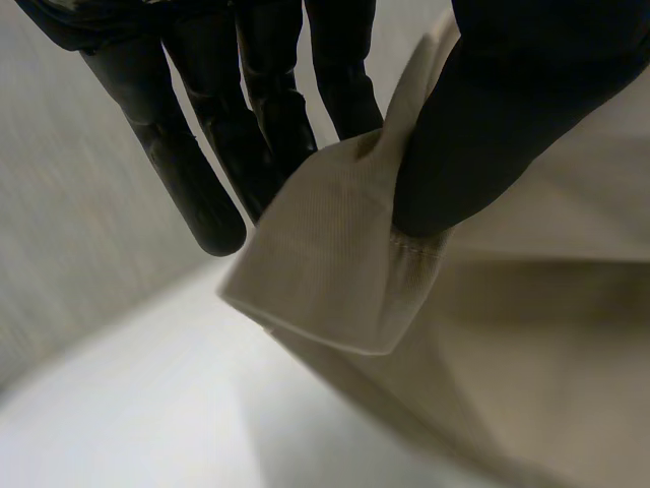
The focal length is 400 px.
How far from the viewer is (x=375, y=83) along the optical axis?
2.210 feet

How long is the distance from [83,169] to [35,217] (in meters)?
0.091

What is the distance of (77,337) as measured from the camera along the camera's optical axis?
560mm

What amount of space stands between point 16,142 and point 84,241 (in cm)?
14.8

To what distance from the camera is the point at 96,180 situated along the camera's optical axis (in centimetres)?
55.3

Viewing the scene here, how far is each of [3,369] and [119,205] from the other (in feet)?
0.933

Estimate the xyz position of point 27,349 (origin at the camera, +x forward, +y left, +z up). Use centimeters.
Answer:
(56.9, 42.9, -14.7)

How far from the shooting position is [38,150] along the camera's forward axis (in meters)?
0.519

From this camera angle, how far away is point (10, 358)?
0.564 meters

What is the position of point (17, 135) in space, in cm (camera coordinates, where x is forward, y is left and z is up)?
(50.7, 39.6, 14.3)

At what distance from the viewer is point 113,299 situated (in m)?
0.595

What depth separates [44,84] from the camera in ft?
1.659

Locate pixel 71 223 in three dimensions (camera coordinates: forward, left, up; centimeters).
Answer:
(55.3, 35.6, 3.4)

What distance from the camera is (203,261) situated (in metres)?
0.604

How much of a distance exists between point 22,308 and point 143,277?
0.531ft

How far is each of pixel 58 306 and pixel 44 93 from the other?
11.49 inches

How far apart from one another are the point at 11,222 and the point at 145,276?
7.16 inches

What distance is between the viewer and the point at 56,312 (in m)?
0.572
